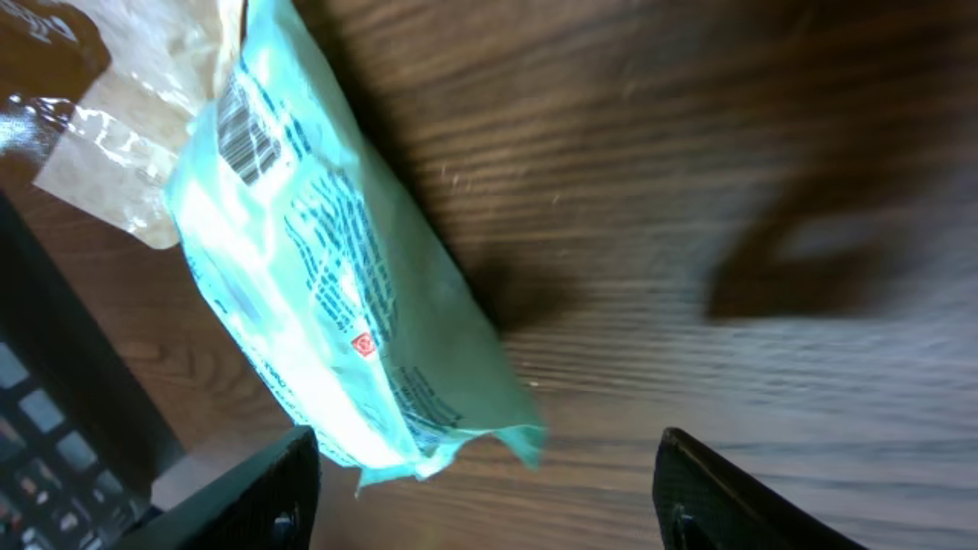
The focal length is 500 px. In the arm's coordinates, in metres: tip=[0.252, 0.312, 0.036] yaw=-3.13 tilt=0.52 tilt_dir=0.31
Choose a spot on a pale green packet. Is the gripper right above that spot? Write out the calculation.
Pale green packet: at (330, 283)
Spot straight below the gripper: (573, 319)
Gap right in the image ≈ -0.050 m
Gap up in the image ≈ 0.016 m
Image right, in the arm's axes = (cos(yaw), sin(yaw)) = (cos(-3.13), sin(-3.13)) = (-1.000, -0.012)
Image up, in the arm's axes = (-sin(yaw), cos(yaw)) = (0.012, -1.000)
Move = gap right · image right + gap up · image up = -0.050 · (-1.000, -0.012) + 0.016 · (0.012, -1.000) = (0.050, -0.015) m
Target = tip + move = (0.252, 0.312) + (0.050, -0.015) = (0.302, 0.297) m
Length of the move = √(0.050² + (-0.015)²) = 0.052 m
Lined up (within 0.02 m)? 0.052 ≥ 0.02, so no
